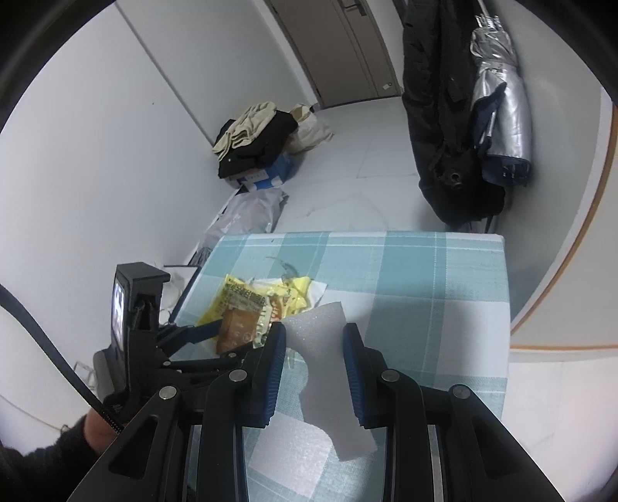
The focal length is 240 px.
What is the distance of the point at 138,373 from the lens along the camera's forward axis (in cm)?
12.1

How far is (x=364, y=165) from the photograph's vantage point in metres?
1.170

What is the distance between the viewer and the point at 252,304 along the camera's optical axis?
0.877 ft

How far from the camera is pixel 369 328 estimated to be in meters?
0.220

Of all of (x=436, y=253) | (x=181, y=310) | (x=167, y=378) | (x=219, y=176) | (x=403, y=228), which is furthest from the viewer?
(x=219, y=176)

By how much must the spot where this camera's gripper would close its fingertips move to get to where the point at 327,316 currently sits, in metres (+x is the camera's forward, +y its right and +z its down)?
(0.000, 0.006, -0.009)

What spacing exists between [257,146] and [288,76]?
4.634 ft

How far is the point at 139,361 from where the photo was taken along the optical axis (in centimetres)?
12.3

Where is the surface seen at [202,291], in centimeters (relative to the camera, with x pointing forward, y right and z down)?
(35.7, -18.4, 3.9)

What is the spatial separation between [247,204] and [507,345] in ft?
3.708

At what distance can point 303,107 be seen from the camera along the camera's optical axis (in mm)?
1397

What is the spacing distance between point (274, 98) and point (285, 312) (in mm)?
2035

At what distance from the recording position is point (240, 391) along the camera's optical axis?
67mm

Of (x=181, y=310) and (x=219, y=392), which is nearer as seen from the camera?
(x=219, y=392)

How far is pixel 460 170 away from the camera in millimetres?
272

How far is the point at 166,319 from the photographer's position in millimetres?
855

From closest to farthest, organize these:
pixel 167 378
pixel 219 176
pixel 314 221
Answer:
pixel 167 378 → pixel 314 221 → pixel 219 176

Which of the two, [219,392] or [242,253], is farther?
[242,253]

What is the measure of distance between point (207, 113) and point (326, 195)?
90.4cm

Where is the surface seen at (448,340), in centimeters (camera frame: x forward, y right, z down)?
(18.0, 11.8, 6.4)

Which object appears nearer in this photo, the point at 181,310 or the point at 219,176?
the point at 181,310

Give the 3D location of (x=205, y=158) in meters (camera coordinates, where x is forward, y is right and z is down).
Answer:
(1.159, -0.628, -0.630)

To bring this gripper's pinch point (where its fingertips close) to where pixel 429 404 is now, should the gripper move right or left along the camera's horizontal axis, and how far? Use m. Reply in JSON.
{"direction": "right", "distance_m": 0.035}

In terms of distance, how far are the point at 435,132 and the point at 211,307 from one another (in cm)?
39.7

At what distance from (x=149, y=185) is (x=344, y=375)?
1.216 metres

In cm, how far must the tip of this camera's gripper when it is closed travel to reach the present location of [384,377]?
6.1

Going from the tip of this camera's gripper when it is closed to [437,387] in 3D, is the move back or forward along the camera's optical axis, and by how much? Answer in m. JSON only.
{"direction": "forward", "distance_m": 0.032}
